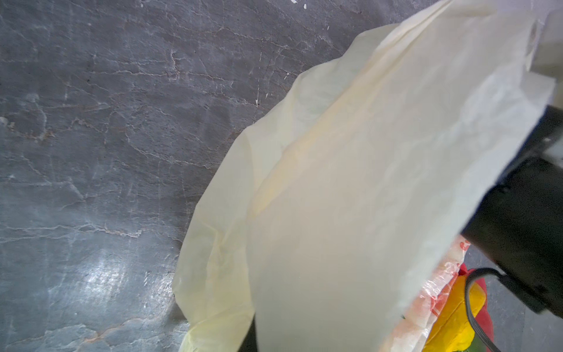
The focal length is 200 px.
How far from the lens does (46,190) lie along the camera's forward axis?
12.4 cm

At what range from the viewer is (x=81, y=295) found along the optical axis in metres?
0.131

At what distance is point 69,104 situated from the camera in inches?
5.09

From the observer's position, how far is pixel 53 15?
0.127 metres

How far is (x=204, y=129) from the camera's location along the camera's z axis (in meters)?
0.166

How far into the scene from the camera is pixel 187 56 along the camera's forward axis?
0.528ft

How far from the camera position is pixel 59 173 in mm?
127

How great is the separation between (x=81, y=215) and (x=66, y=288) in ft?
0.145

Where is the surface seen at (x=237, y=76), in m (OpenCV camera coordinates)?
(-0.039, -0.078, 0.179)

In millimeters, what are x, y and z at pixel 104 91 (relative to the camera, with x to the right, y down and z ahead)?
(-123, -50, 137)

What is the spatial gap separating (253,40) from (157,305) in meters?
0.224

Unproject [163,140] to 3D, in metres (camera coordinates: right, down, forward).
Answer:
(-0.091, -0.020, 0.153)

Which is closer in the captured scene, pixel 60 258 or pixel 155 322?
pixel 60 258

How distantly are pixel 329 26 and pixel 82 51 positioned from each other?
0.226m

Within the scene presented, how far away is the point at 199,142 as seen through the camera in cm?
16.4

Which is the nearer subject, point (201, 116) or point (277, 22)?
point (201, 116)

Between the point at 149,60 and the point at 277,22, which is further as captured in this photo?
the point at 277,22

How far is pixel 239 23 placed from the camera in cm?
18.0

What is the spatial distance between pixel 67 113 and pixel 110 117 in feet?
0.073

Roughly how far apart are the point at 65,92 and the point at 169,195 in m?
0.089

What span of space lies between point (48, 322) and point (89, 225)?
2.28 inches
